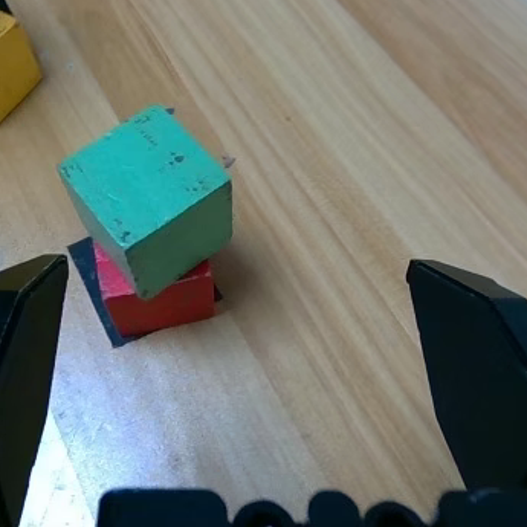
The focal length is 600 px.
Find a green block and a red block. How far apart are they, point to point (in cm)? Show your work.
Green block: at (150, 194), depth ~ 19.0 cm
Red block: at (187, 301), depth ~ 23.0 cm
Difference in the image plane ~ 3.9 cm
Depth difference = 23.0 - 19.0 = 4.0 cm
Straight-line distance = sqrt(difference in the image plane**2 + depth difference**2) = sqrt(3.9**2 + 4.0**2) = 5.6 cm
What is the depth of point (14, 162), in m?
0.292
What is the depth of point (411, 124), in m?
0.289
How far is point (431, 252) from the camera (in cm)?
25.5
